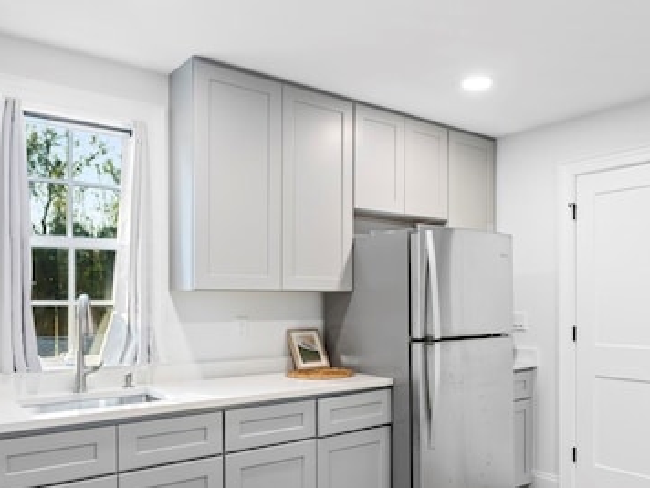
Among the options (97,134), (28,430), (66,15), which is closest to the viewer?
(28,430)

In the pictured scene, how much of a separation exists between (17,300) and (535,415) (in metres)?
3.04

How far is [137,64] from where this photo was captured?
125 inches

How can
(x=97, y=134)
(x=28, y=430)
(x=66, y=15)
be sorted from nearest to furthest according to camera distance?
(x=28, y=430) → (x=66, y=15) → (x=97, y=134)

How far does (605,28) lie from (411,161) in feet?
4.84

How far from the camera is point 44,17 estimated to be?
8.85 feet

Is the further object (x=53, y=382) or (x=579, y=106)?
(x=579, y=106)

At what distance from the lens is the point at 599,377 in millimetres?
3508

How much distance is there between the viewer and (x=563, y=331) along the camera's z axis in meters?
3.71

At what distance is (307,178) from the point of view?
11.1 feet

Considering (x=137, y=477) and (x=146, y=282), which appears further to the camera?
(x=146, y=282)

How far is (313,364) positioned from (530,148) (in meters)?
2.06

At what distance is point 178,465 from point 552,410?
7.97ft

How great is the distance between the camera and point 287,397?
2752 millimetres

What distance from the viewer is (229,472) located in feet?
8.44

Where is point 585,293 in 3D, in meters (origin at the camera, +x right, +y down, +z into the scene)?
(1.60, 0.30, 3.63)

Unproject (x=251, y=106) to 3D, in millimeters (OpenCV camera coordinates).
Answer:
(-361, -676, 3193)

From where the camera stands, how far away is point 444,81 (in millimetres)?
3270

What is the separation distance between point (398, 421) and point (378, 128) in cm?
172

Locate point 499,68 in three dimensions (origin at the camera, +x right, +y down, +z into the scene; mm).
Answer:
(870, -861, 3066)

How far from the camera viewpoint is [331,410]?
2908 millimetres

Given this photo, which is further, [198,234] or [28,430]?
[198,234]

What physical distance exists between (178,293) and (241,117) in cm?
94
